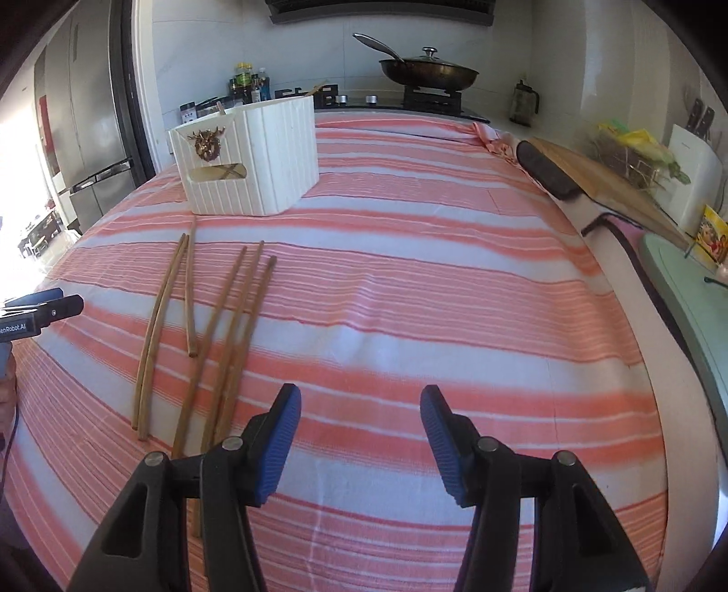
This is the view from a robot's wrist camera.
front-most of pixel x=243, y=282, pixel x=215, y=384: pixel x=215, y=384
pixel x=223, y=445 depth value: 72 mm
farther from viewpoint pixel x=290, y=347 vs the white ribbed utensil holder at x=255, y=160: the white ribbed utensil holder at x=255, y=160
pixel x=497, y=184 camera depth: 345 mm
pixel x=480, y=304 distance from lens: 193 mm
